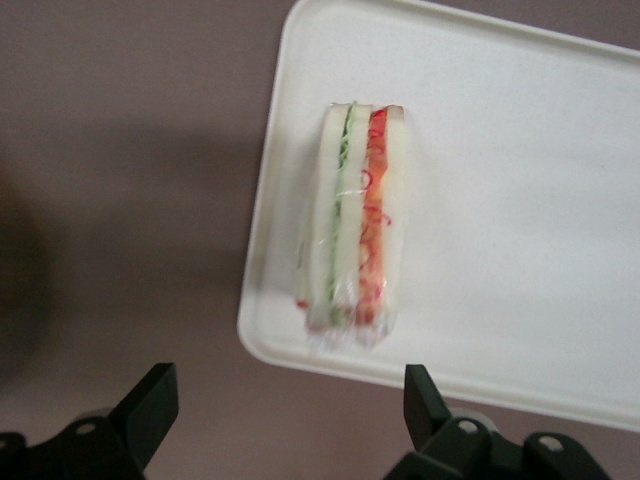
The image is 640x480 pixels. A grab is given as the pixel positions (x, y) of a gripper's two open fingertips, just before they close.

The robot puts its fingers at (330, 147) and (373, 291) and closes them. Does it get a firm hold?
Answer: No

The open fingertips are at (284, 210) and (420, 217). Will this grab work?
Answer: Yes

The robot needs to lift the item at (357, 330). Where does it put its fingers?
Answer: [[287, 207], [420, 223]]

